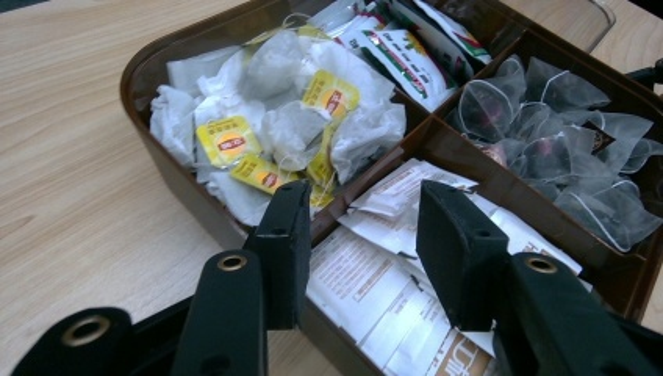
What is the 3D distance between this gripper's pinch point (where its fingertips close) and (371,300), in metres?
0.075

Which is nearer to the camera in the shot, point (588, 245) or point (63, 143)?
point (588, 245)

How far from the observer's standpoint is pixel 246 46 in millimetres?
214

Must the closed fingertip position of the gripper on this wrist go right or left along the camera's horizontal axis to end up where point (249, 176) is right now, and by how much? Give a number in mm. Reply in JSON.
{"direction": "left", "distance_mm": 50}

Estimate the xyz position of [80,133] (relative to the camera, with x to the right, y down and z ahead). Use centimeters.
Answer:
(-16.3, -3.5, 22.0)

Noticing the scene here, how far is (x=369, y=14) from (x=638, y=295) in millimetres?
238

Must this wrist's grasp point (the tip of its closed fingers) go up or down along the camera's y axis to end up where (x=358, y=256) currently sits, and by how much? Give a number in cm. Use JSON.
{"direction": "down", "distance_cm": 3.0}

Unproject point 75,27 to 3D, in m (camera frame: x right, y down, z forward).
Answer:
(-0.204, -0.128, 0.270)

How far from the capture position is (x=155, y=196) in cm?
20.5

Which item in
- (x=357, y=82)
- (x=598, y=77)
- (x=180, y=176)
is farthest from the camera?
(x=598, y=77)

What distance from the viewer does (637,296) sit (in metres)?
0.150

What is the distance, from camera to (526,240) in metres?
0.180

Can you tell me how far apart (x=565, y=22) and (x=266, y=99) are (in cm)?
38.7

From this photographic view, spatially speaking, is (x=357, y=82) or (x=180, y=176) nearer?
(x=180, y=176)

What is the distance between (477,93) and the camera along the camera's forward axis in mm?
203

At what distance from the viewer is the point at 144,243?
0.620ft

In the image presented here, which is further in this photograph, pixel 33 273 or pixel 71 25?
pixel 71 25

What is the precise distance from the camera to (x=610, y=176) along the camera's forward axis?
19.1 cm

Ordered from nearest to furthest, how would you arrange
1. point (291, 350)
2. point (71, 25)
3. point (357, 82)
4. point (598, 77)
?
point (291, 350), point (357, 82), point (598, 77), point (71, 25)

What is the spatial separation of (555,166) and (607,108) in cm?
8.2

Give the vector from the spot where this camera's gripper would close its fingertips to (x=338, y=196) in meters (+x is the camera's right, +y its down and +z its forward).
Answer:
(-0.006, -0.002, 0.056)

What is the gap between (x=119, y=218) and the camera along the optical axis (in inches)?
7.64

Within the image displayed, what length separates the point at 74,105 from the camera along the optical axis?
0.231 metres

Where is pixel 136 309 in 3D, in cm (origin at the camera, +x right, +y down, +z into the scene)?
(-9.9, 6.2, 17.2)

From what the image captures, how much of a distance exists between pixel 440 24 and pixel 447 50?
19 mm

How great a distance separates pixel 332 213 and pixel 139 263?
109mm

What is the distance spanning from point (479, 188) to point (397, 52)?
99mm
